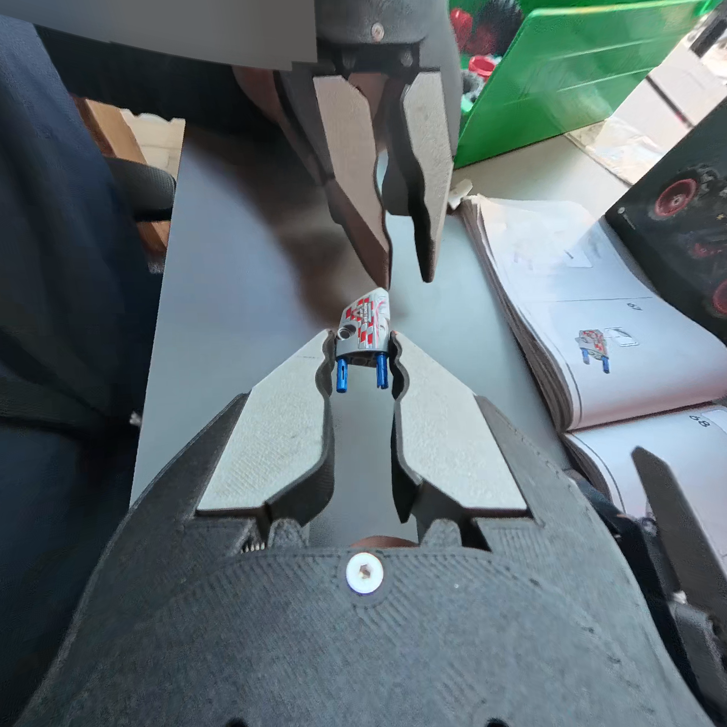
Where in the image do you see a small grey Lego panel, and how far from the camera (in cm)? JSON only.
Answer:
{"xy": [365, 328], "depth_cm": 13.9}

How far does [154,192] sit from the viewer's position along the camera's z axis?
318 millimetres

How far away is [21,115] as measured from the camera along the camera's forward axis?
0.138m

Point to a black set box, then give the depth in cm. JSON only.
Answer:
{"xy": [676, 236], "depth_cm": 23.3}

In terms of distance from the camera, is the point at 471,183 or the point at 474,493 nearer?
the point at 474,493

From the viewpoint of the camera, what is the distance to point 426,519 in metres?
0.072

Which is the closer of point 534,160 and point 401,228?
point 401,228

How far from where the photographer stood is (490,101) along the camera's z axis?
0.714 feet

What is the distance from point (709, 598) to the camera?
0.087 metres

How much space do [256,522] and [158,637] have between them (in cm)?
2.1

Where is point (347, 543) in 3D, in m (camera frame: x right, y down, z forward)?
(-0.007, 0.083, 0.141)

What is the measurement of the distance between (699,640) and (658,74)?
0.706m

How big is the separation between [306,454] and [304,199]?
213 mm

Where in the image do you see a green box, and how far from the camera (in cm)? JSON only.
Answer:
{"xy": [570, 78], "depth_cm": 24.8}

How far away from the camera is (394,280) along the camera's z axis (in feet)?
0.691

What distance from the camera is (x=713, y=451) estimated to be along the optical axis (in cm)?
17.7

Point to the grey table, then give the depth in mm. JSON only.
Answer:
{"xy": [236, 275], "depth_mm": 190}

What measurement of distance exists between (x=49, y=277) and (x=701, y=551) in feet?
0.897

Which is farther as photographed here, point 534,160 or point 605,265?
point 534,160

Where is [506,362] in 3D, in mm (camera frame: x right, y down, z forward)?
(92, -1, 197)

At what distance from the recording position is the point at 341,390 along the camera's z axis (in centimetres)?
13.1
